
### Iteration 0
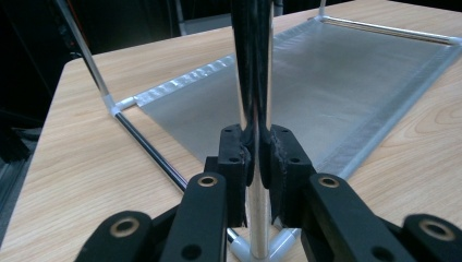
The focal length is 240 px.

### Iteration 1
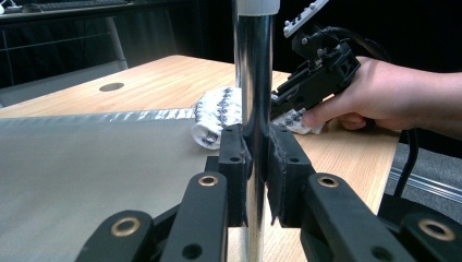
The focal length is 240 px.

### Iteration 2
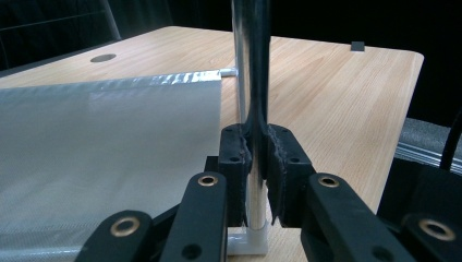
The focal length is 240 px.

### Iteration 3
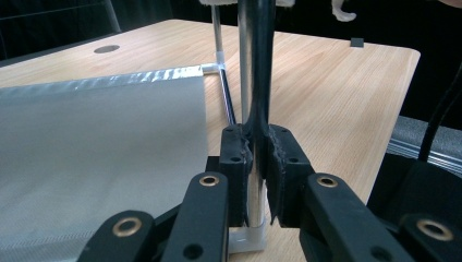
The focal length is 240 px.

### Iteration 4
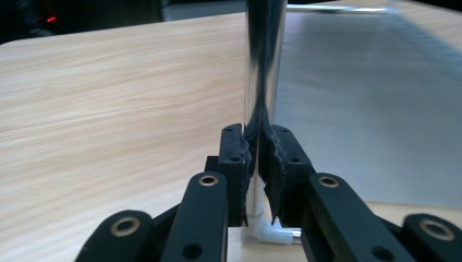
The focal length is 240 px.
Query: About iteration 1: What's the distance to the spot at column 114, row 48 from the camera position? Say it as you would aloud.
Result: One thousand six hundred sixty-one millimetres.
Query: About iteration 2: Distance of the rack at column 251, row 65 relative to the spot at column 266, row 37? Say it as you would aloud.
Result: Ten millimetres.
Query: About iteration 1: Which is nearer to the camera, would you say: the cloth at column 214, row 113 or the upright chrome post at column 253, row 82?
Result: The upright chrome post.
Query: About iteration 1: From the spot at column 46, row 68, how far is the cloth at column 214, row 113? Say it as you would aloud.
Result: One thousand seven hundred seventy-nine millimetres.
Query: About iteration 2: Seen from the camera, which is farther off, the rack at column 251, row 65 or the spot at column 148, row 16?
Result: The spot at column 148, row 16.
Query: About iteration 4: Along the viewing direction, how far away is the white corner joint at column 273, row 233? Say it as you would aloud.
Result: One hundred seventeen millimetres.
